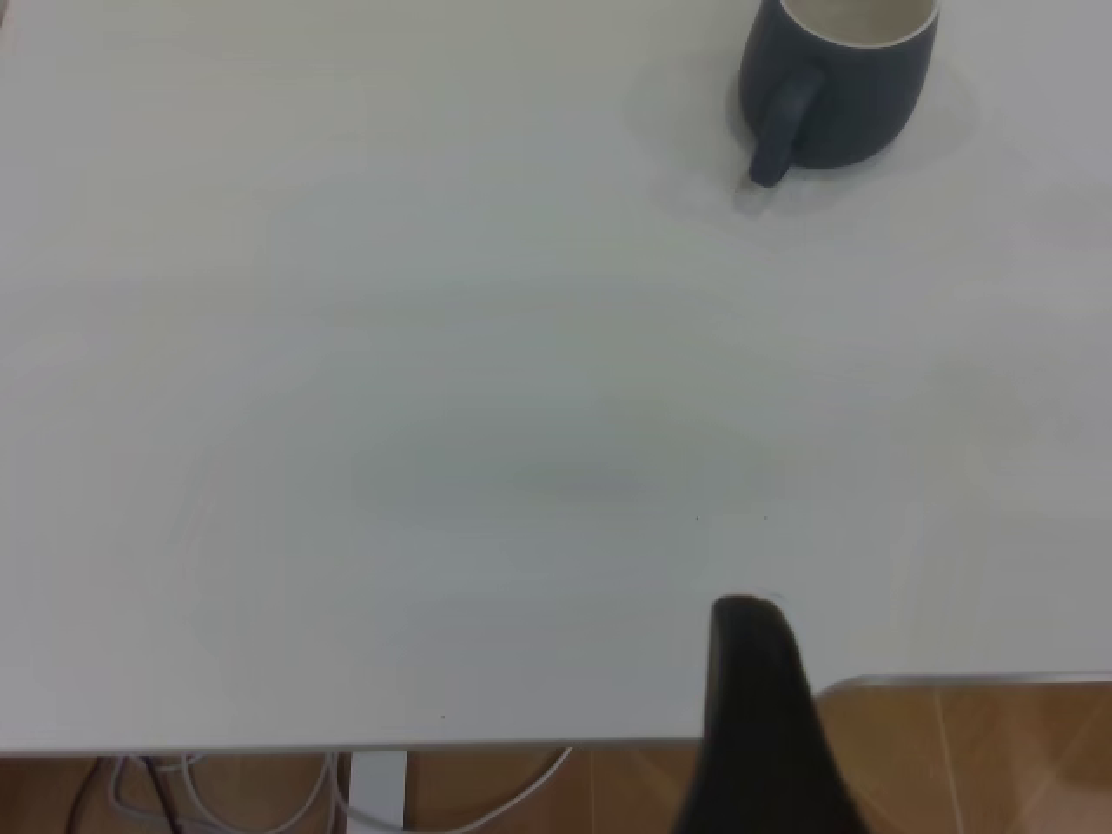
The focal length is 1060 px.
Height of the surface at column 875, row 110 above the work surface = 4.7cm
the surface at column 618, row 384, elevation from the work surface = 0.0cm
